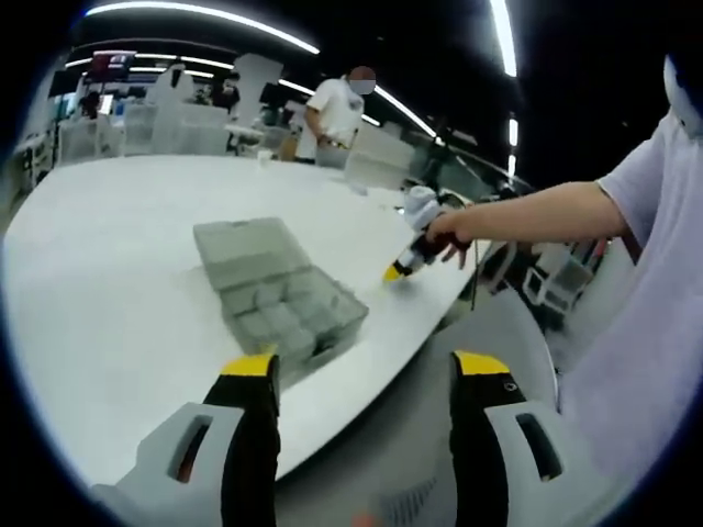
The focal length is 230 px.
how far the guide fixture @ (288, 304) from the standing person @ (333, 113)
[A] 149.3 cm
[B] 68.3 cm
A
Along the viewing direction, how far away is the standing person @ (333, 113)?
[A] 279.5 cm
[B] 139.0 cm
B
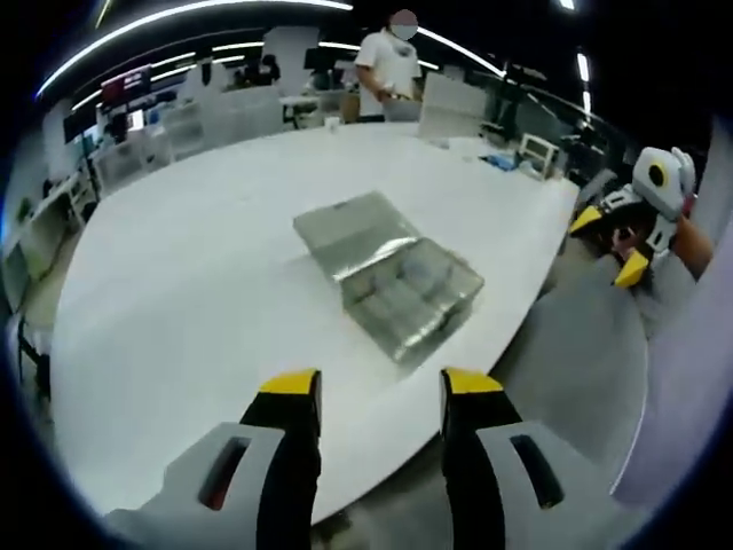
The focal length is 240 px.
how far the white shirt @ (387, 63) from the large white counter @ (206, 298)
[A] 165.4 cm
[B] 95.5 cm
A
Along the viewing direction, how far away is the point at (196, 352)?
[A] 22.9 cm
[B] 11.9 cm
A
